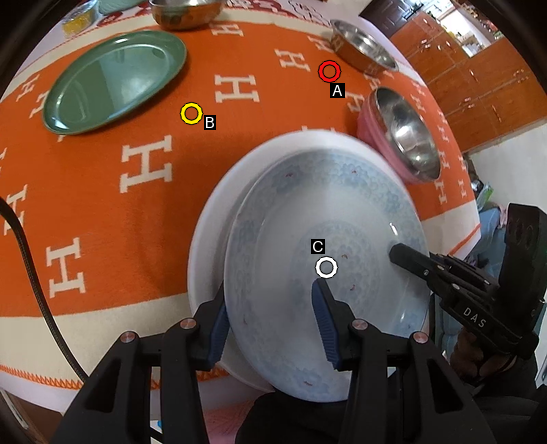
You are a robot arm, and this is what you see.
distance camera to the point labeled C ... 5.6in
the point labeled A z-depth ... 9.4in
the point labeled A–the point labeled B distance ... 8.6in
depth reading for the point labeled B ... 6.4in
